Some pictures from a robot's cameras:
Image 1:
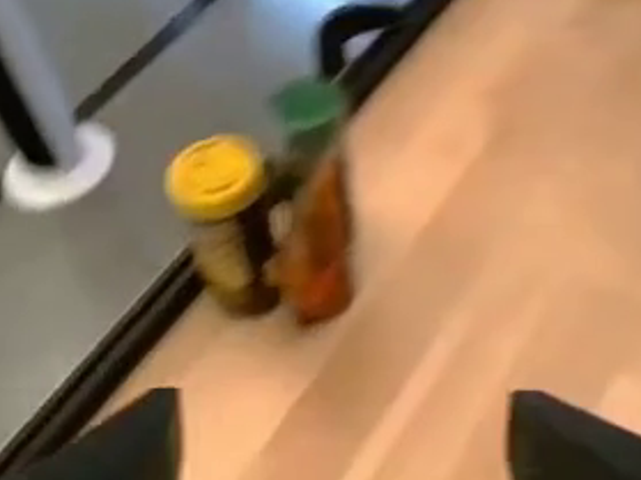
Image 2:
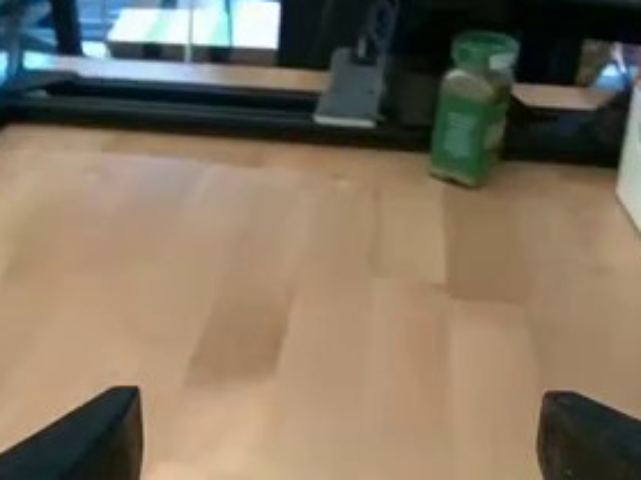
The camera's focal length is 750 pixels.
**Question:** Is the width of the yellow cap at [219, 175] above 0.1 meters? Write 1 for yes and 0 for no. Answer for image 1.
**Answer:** 0

